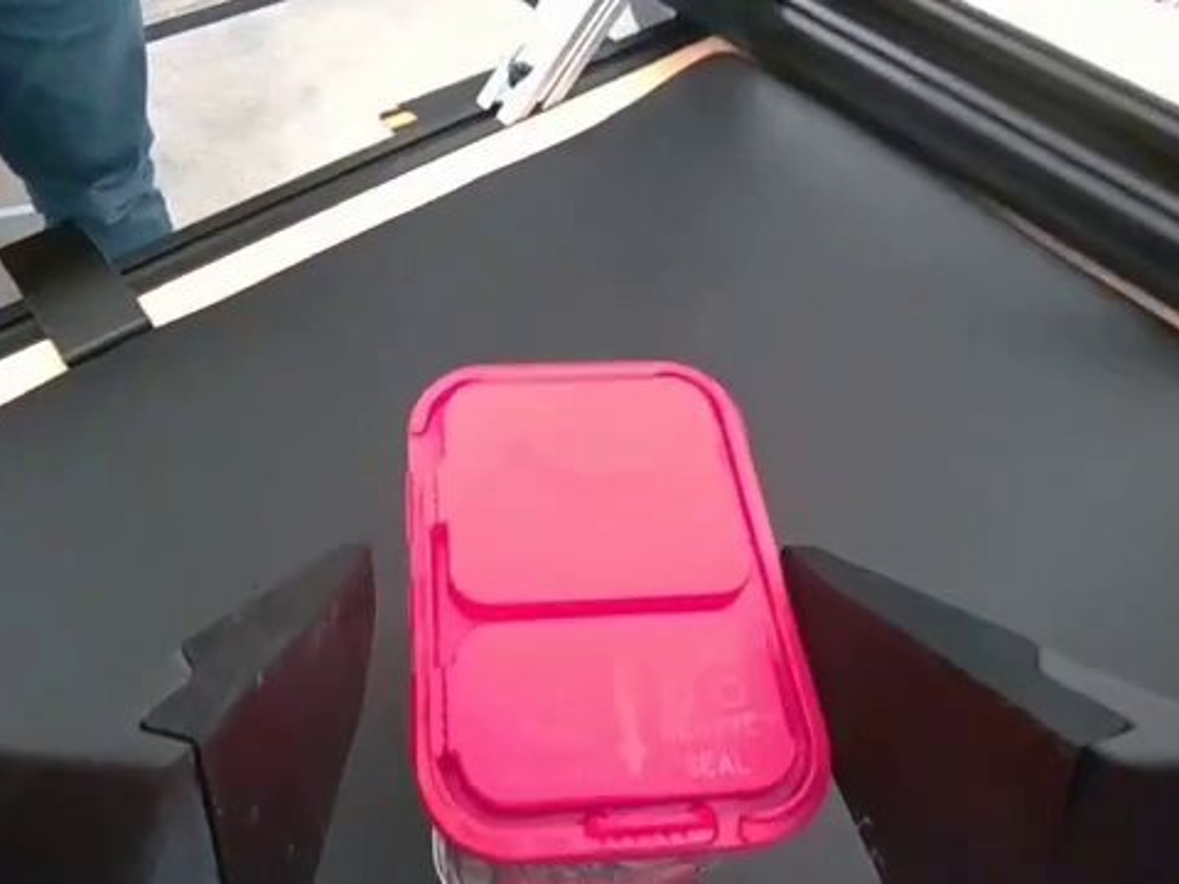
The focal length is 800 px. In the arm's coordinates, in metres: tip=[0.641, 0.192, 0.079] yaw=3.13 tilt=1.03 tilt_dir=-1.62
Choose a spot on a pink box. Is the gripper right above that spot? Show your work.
Pink box: at (607, 602)
Where the gripper would land: (578, 580)
Offset right in the picture: about 0.000 m
Offset up in the picture: about -0.010 m
Picture right, in the arm's axes = (cos(yaw), sin(yaw)) = (cos(3.13), sin(3.13)) = (-1.000, 0.012)
Picture up, in the arm's axes = (-sin(yaw), cos(yaw)) = (-0.012, -1.000)
Move = offset right * picture right + offset up * picture up = 0.000 * (-1.000, 0.012) + (-0.010) * (-0.012, -1.000) = (0.000, 0.010) m
Target = tip + move = (0.641, 0.192) + (0.000, 0.010) = (0.641, 0.202) m
Distance to move = sqrt(0.000^2 + 0.010^2) = 0.010 m
Lined up (within 0.02 m)? 0.010 < 0.02, so yes
